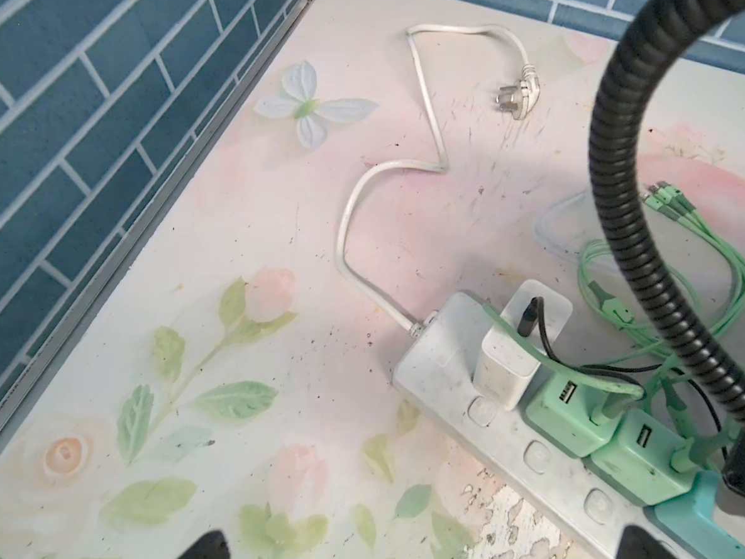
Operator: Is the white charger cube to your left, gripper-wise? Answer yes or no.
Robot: No
